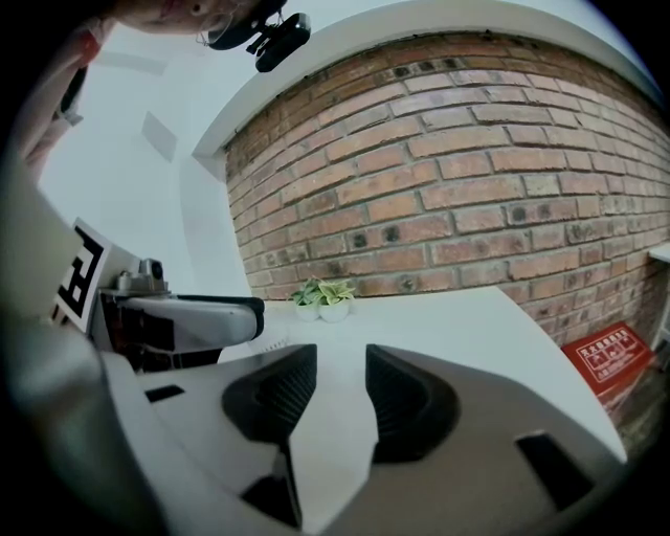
The distance from the camera to point 377,178 is 32.0cm.
From where the picture was taken, point 228,171 is about 53.2cm away.
The range from the camera to point 315,239 is 42.2cm.
Relative to the camera, point 322,409 sits at a depth of 13.6cm.
